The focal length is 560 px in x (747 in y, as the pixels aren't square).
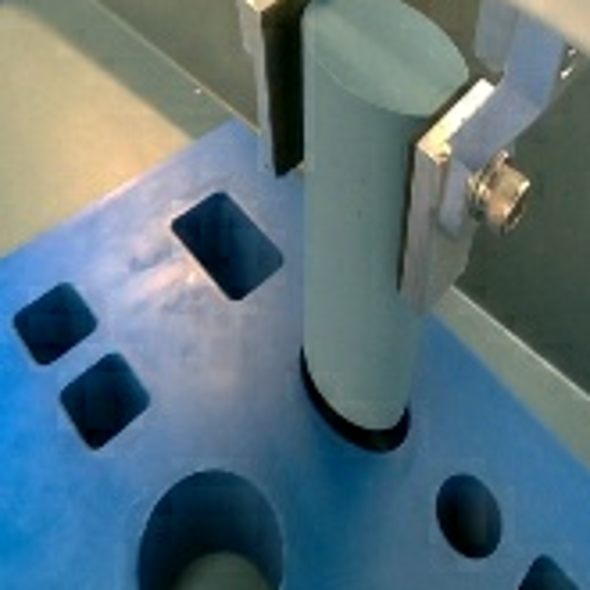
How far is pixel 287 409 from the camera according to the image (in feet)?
0.637

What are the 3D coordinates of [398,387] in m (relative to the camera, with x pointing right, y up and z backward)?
(0.033, -0.022, -0.175)

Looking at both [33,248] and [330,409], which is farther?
[33,248]

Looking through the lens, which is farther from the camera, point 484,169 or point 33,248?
point 33,248

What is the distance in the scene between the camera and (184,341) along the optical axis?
205 mm

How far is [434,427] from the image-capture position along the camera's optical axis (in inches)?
7.66

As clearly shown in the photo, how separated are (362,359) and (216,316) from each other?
0.232 ft

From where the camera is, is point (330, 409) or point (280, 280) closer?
point (330, 409)

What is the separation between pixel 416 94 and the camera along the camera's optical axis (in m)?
0.117

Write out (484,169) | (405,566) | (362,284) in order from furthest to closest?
1. (405,566)
2. (362,284)
3. (484,169)

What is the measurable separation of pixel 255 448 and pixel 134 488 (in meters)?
0.039

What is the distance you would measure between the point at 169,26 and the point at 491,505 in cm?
30.5

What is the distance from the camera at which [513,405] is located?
0.202 meters

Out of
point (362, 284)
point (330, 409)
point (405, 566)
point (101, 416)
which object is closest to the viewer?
point (362, 284)

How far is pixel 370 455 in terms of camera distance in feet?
0.614

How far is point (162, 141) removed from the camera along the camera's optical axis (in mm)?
340

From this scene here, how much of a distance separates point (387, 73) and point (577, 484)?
0.439ft

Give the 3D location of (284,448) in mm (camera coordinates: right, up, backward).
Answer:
(-3, -39, -187)

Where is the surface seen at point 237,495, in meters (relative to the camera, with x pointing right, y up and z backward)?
(-0.019, -0.051, -0.188)

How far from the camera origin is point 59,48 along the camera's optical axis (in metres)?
0.378

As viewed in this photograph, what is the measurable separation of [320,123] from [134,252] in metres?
0.121

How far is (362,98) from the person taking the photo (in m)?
0.115

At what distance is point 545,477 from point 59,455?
0.162m
